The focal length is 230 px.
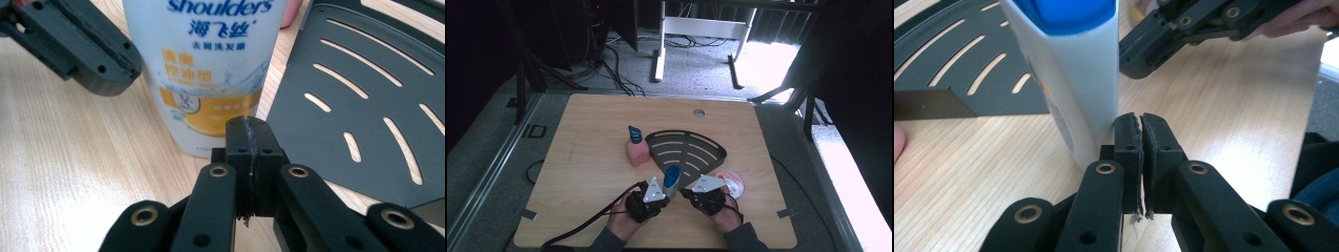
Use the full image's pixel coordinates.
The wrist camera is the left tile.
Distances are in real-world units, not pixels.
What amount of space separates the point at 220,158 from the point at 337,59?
0.616ft

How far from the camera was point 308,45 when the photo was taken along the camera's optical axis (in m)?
0.23

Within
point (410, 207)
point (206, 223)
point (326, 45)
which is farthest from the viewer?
point (326, 45)

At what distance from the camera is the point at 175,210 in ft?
0.21

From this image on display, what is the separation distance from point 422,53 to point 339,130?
0.14 meters

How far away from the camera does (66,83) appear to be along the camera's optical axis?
0.632 ft

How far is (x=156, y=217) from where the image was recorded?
5.7 centimetres

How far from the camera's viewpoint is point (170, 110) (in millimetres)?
122

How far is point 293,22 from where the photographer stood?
0.25 m

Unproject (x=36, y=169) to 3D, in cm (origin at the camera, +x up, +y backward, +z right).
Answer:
(-2.9, -15.1, -12.3)

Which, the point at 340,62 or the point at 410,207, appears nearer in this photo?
the point at 410,207

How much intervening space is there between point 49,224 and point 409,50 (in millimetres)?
336

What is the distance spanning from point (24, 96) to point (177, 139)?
0.14 metres

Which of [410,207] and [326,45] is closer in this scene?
[410,207]

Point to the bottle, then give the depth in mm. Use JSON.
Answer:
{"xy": [205, 67], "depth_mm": 95}

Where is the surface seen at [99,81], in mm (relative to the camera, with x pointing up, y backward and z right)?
(17, -88, -48)

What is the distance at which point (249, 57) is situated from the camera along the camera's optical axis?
3.79 inches

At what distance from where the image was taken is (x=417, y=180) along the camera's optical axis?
15.6 centimetres
